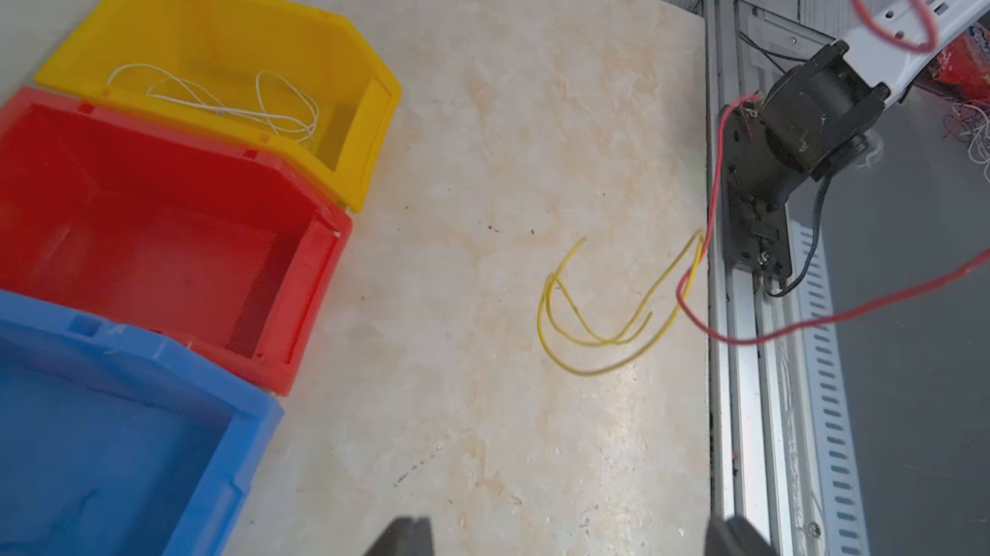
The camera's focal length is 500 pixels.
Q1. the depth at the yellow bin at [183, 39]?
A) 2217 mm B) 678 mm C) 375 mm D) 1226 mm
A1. C

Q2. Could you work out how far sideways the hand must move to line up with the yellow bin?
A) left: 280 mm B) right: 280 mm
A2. A

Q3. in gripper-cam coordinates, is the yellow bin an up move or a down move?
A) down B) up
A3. B

